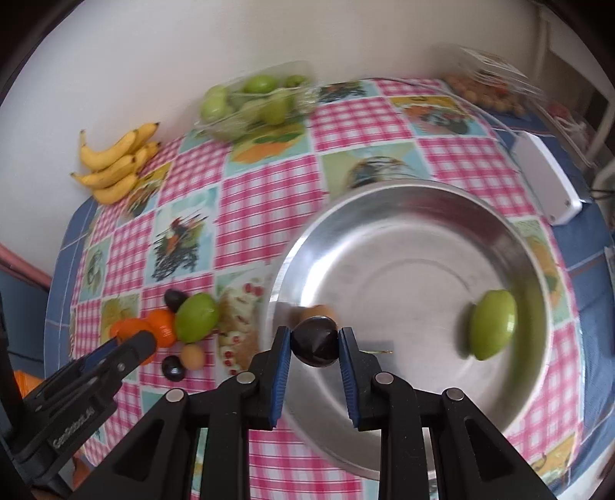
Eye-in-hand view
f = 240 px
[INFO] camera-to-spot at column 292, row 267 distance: 7.1 inches.
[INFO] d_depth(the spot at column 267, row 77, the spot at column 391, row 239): 2.5 inches.
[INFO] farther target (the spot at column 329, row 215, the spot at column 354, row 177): The spot at column 354, row 177.
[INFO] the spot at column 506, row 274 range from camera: 6.1 inches.
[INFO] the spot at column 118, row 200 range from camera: 13.8 inches.
